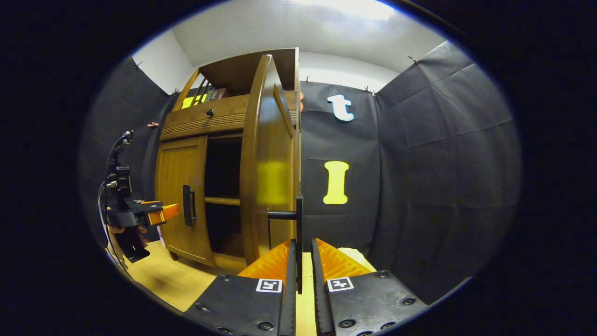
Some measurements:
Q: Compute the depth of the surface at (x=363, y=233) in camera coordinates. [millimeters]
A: 917
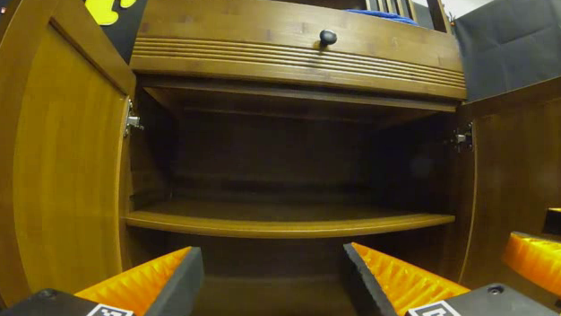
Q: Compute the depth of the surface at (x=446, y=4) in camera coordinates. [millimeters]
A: 1570
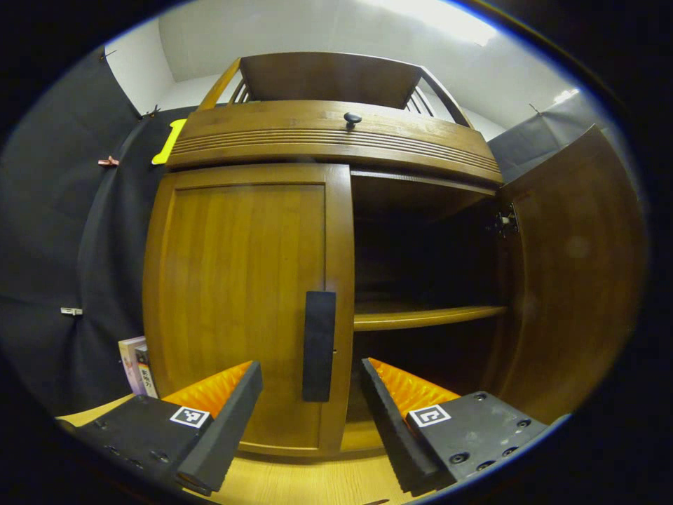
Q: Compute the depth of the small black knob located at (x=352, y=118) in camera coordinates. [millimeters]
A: 273
